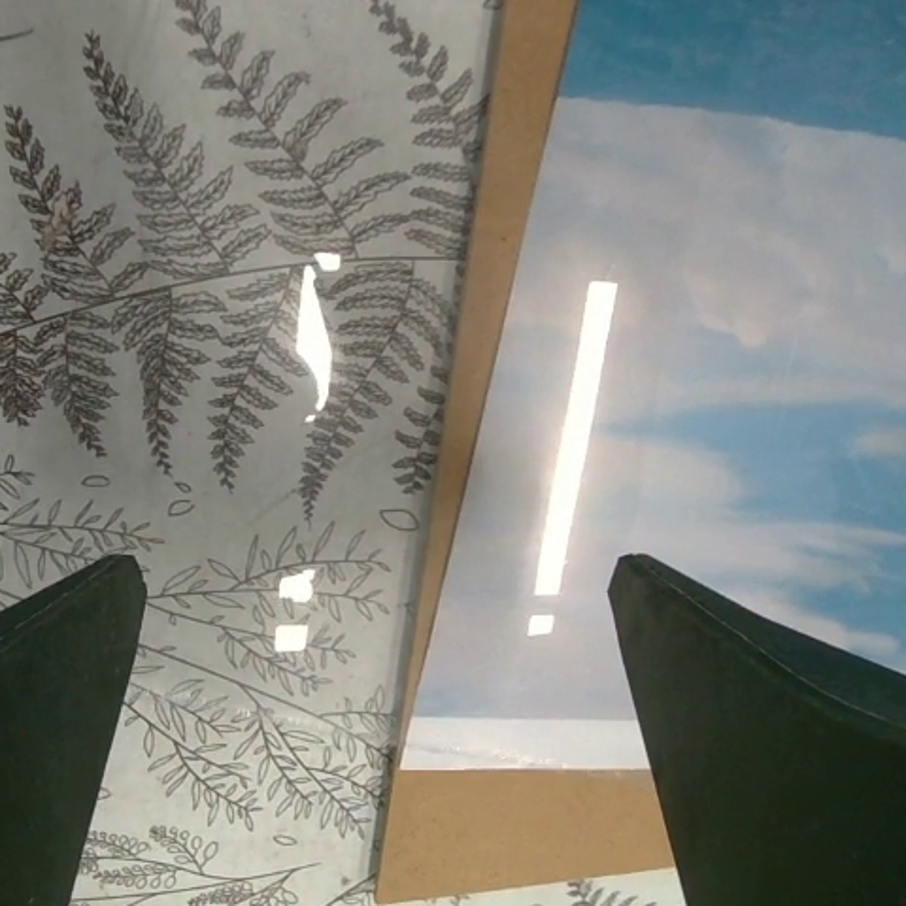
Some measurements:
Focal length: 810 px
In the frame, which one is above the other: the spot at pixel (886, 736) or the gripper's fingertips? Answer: The gripper's fingertips appear above the spot at pixel (886, 736) in the frame.
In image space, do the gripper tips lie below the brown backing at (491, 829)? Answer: No.
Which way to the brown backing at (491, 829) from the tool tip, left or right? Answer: Right, as far as I can tell.
